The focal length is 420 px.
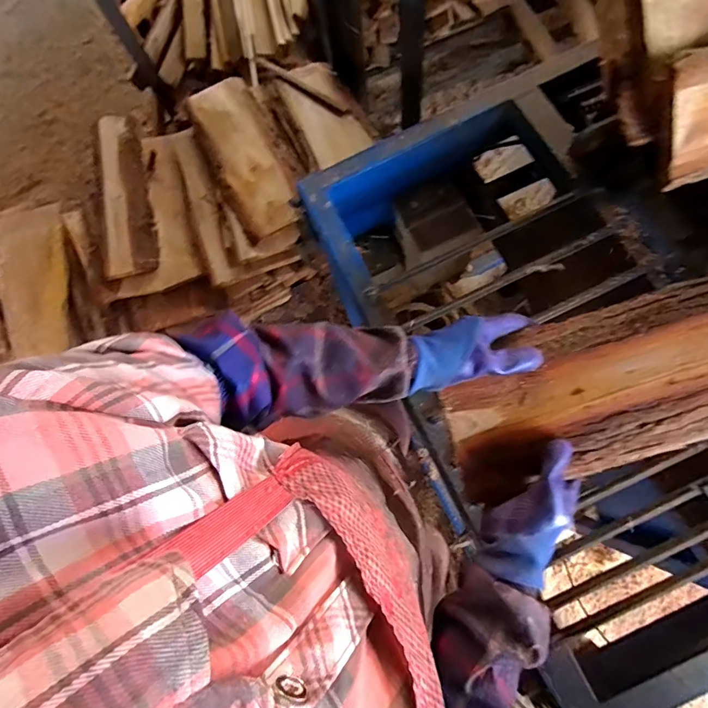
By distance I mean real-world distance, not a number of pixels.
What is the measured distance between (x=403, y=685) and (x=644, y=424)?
1.172 feet

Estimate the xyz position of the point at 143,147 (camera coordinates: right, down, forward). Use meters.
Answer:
(-0.601, -0.589, 1.195)

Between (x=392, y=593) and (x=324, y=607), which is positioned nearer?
(x=324, y=607)

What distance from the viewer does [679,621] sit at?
0.564m

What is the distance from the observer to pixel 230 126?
1131mm

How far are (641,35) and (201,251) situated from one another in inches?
37.98

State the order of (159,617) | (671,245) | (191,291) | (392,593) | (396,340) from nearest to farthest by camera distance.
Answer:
(159,617)
(392,593)
(396,340)
(671,245)
(191,291)

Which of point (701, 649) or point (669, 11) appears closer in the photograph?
point (669, 11)

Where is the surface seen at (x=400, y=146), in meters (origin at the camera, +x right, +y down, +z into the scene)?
(0.080, -0.354, 0.715)

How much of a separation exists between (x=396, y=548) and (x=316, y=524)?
118 mm

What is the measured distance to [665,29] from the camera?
449mm

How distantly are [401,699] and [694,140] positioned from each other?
59.5 centimetres

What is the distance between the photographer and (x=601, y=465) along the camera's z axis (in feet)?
1.445

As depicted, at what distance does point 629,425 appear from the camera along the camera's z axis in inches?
17.11

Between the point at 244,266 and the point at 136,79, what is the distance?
108.3 cm

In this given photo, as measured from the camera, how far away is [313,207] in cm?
70.6

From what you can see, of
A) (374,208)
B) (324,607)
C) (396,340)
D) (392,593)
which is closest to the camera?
(324,607)

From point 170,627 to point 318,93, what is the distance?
53.82 inches

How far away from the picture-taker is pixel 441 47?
6.055 ft

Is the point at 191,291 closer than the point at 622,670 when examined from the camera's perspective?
No

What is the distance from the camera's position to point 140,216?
1108 millimetres

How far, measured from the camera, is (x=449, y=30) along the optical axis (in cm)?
173.6

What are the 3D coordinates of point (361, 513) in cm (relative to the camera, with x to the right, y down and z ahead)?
(0.5, 11.2, 29.5)
